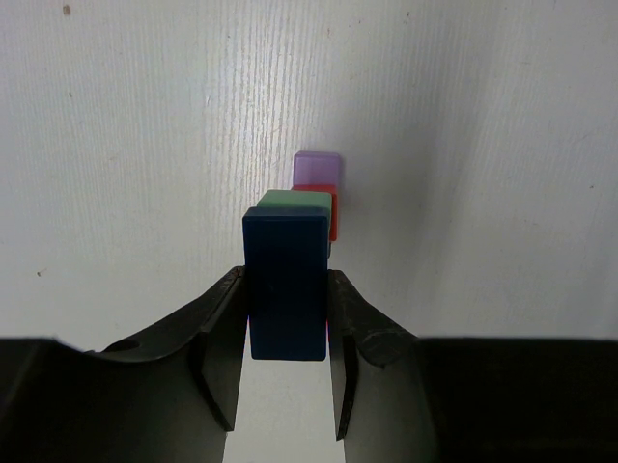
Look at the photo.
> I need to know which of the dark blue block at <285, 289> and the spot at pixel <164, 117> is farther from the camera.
spot at pixel <164, 117>
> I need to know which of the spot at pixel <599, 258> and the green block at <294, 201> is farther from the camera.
spot at pixel <599, 258>
